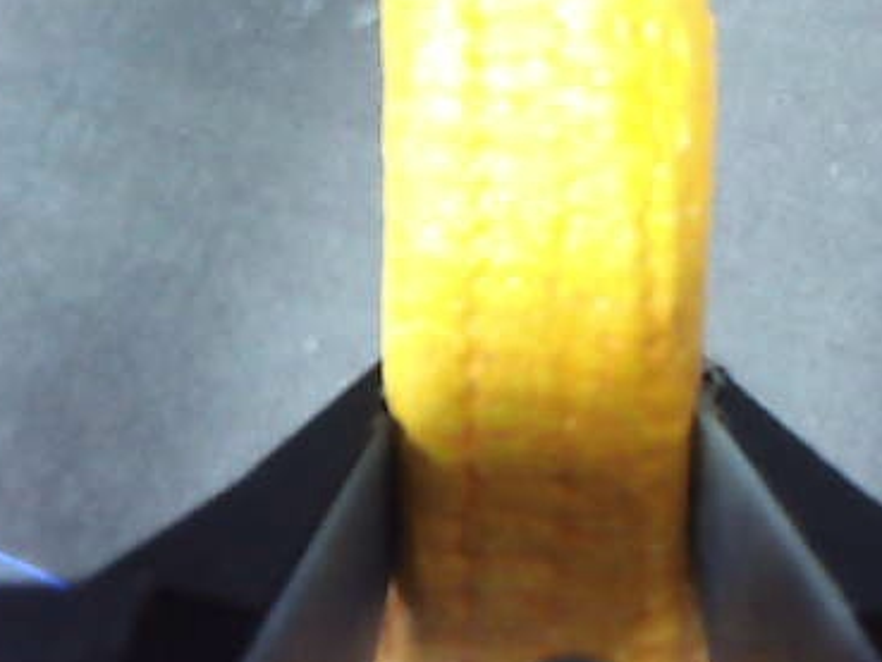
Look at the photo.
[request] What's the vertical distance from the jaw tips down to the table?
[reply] 21.7 cm
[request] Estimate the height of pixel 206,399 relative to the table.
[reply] 0.0 cm
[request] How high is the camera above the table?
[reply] 35.1 cm
